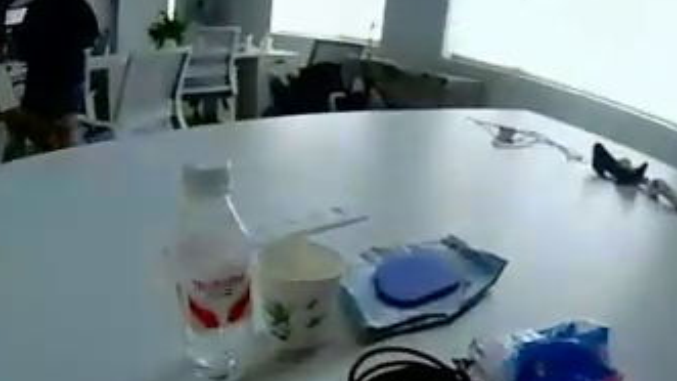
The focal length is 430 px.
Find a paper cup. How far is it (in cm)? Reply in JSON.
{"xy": [295, 316], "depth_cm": 35.0}
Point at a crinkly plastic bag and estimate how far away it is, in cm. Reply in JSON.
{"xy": [549, 373], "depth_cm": 35.8}
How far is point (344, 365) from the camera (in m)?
0.367
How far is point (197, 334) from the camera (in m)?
0.299
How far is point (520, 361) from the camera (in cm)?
34.0
